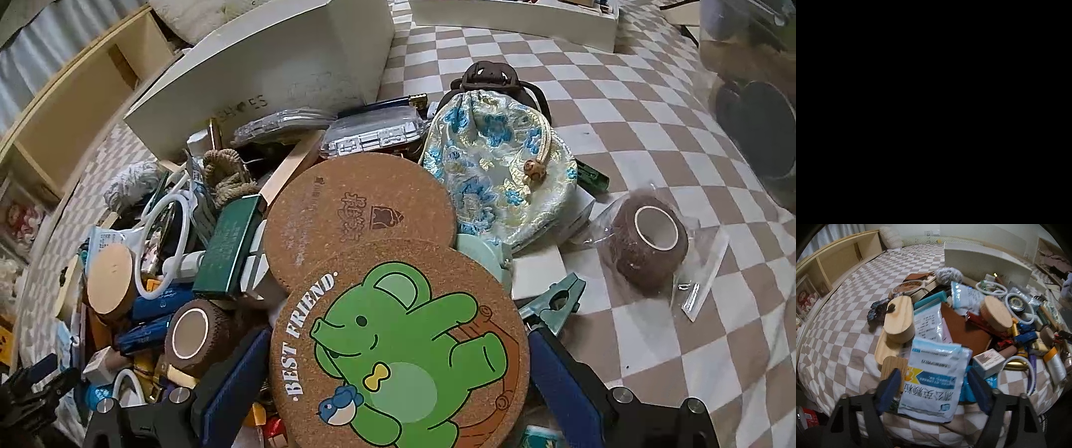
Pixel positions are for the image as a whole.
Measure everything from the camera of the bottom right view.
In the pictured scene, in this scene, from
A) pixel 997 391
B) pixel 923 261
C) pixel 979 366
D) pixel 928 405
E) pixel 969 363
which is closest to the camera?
pixel 997 391

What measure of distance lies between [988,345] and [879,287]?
355mm

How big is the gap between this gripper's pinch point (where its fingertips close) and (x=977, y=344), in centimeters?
7.5

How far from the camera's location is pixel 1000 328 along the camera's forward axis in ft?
0.453

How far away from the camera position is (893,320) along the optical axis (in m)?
0.143

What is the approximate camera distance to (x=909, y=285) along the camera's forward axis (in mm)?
267

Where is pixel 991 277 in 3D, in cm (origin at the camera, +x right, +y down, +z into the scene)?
(16.3, -17.9, 21.9)

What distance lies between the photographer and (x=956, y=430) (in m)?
0.104

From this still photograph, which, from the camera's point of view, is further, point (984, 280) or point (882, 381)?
point (984, 280)

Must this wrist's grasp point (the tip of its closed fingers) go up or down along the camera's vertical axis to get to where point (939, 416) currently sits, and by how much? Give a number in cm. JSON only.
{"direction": "down", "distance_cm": 5.0}

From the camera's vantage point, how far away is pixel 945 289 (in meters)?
0.224

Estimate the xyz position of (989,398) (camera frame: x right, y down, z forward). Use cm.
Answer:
(4.3, 4.3, 6.4)

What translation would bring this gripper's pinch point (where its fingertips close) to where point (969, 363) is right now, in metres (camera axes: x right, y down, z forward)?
(0.054, -0.003, 0.018)

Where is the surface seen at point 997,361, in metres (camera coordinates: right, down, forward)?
(0.088, 0.026, 0.122)

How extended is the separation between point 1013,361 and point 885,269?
0.598 m

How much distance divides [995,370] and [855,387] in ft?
0.694

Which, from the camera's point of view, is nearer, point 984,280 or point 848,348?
point 848,348

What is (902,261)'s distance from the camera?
45.6cm

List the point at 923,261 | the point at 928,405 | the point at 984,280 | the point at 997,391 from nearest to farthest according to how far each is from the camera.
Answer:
the point at 997,391 → the point at 928,405 → the point at 984,280 → the point at 923,261

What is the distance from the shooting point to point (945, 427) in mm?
107

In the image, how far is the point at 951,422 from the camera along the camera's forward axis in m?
0.109

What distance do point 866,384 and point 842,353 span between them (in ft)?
0.312

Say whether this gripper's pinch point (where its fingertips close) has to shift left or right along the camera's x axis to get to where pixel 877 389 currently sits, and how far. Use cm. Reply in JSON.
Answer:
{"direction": "left", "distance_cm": 4.5}

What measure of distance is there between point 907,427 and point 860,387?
0.301ft

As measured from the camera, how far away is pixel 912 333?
0.146 metres

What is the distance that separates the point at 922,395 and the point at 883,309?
156 millimetres
